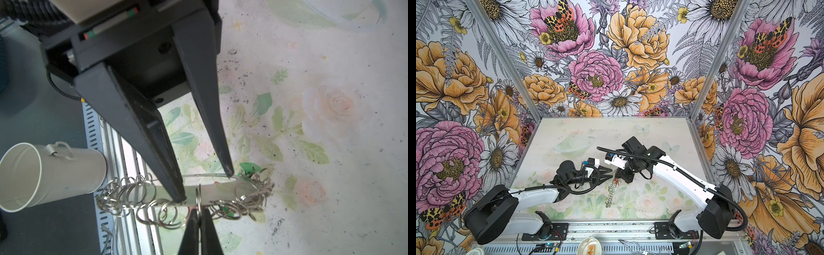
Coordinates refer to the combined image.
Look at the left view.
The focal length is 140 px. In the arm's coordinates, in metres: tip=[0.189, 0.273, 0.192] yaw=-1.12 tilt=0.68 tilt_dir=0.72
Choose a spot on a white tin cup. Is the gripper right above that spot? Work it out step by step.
White tin cup: pixel (46, 176)
Where the gripper would land: (218, 181)
Offset right in the picture ≈ -0.245 m
Offset up in the picture ≈ 0.015 m
Picture right, in the arm's axes = (cos(yaw), sin(yaw)) = (cos(-1.12), sin(-1.12)) = (0.436, -0.900)
Picture up, in the arm's axes = (-sin(yaw), cos(yaw)) = (0.900, 0.436)
Move = offset right × picture right + offset up × picture up = -0.245 × (0.436, -0.900) + 0.015 × (0.900, 0.436) = (-0.093, 0.227) m
Target = tip + move = (0.189, 0.273) + (-0.093, 0.227) = (0.096, 0.500) m
Length of the move = √((-0.093)² + 0.227²) = 0.245 m
Lined up (within 0.02 m)? 0.245 ≥ 0.02, so no
